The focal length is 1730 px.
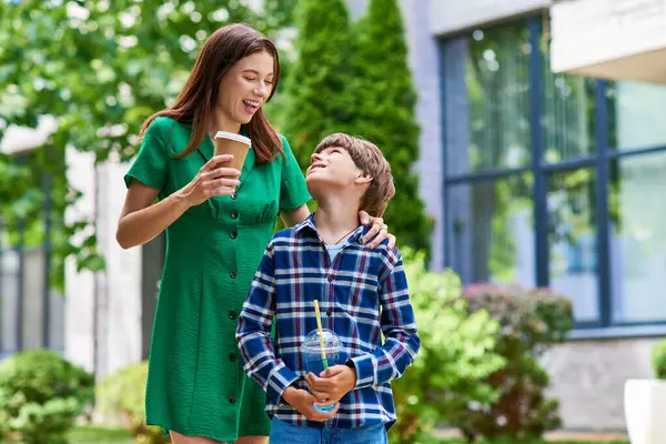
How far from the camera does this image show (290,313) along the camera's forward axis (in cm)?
438

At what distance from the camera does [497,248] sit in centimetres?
1788

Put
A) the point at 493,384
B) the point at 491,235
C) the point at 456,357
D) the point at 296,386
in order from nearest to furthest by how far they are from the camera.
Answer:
the point at 296,386
the point at 456,357
the point at 493,384
the point at 491,235

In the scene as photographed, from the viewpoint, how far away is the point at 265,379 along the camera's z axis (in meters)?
4.26

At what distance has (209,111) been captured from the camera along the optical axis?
477 cm

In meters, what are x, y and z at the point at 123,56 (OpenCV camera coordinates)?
(-1.71, -1.36, 14.15)

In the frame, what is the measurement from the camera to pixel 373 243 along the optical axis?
4.41 m

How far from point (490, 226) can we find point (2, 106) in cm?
602

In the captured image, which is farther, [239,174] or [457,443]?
[457,443]

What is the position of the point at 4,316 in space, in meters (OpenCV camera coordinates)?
(-5.87, 1.70, 30.95)

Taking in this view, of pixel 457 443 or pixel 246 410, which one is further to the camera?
pixel 457 443

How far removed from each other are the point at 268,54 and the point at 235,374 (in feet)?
2.86

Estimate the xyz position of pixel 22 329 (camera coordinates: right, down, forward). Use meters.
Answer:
(-5.36, 1.85, 29.92)

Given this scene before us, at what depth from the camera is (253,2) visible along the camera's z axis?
19.8 m

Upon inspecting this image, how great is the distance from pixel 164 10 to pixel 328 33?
190 cm

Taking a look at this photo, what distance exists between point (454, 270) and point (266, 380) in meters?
14.2

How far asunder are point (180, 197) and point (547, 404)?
11.0 m

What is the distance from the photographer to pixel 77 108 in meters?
14.3

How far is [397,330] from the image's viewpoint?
440 centimetres

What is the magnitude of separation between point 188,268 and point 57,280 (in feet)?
40.6

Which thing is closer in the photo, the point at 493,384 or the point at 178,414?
the point at 178,414

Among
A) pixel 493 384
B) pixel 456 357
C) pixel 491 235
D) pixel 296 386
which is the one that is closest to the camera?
pixel 296 386

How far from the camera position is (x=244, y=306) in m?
4.43
